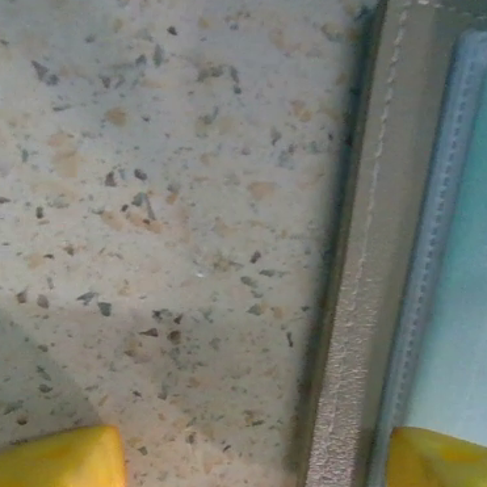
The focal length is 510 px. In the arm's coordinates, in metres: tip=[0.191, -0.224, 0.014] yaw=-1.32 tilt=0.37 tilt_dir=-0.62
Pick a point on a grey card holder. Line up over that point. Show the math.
Grey card holder: at (427, 24)
Spot straight below the gripper: (244, 436)
Gap right in the picture ≈ 0.029 m
Gap up in the picture ≈ 0.074 m
Picture right, in the arm's axes = (cos(yaw), sin(yaw)) = (cos(-1.32), sin(-1.32)) = (0.248, -0.969)
Picture up, in the arm's axes = (-sin(yaw), cos(yaw)) = (0.969, 0.248)
Move = gap right · picture right + gap up · picture up = 0.029 · (0.248, -0.969) + 0.074 · (0.969, 0.248) = (0.079, -0.010) m
Target = tip + move = (0.191, -0.224) + (0.079, -0.010) = (0.270, -0.234) m
Distance to move = √(0.079² + (-0.010)²) = 0.080 m
Lined up already (within 0.02 m)? 0.080 ≥ 0.02, so no
